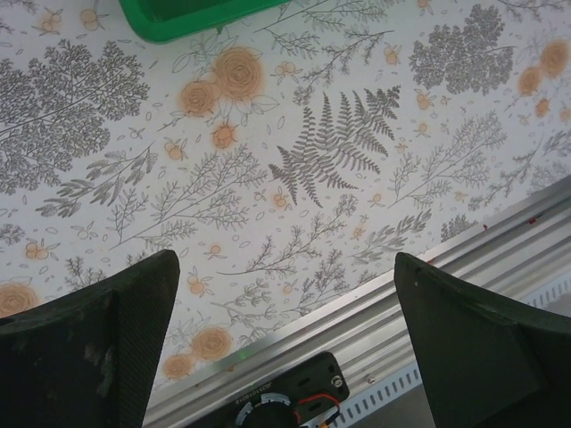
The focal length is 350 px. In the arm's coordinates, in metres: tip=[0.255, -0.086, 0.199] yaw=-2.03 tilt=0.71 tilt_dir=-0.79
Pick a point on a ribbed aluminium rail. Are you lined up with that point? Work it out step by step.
Ribbed aluminium rail: pixel (500, 259)
Where the gripper would land, going straight down: (232, 194)
Error right in the image: about 0.343 m
Error up in the image: about -0.099 m
Image right, in the arm's axes = (cos(yaw), sin(yaw)) = (cos(-2.03), sin(-2.03)) = (-0.443, -0.896)
Image up, in the arm's axes = (-sin(yaw), cos(yaw)) = (0.896, -0.443)
Move = error right * image right + error up * image up = 0.343 * (-0.443, -0.896) + (-0.099) * (0.896, -0.443) = (-0.241, -0.263) m
New position = tip + move = (0.255, -0.086) + (-0.241, -0.263) = (0.014, -0.349) m
Distance to move = sqrt((-0.241)^2 + (-0.263)^2) = 0.357 m
Lined up (within 0.02 m)? 0.357 >= 0.02, so no
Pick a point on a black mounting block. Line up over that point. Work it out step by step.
Black mounting block: pixel (285, 410)
Where the gripper would land, going straight down: (232, 194)
Error right in the image: about 0.046 m
Error up in the image: about -0.231 m
Image right, in the arm's axes = (cos(yaw), sin(yaw)) = (cos(-2.03), sin(-2.03)) = (-0.443, -0.896)
Image up, in the arm's axes = (-sin(yaw), cos(yaw)) = (0.896, -0.443)
Move = error right * image right + error up * image up = 0.046 * (-0.443, -0.896) + (-0.231) * (0.896, -0.443) = (-0.227, 0.061) m
New position = tip + move = (0.255, -0.086) + (-0.227, 0.061) = (0.028, -0.025) m
Distance to move = sqrt((-0.227)^2 + 0.061^2) = 0.235 m
Already lined up (within 0.02 m)? 0.235 >= 0.02, so no
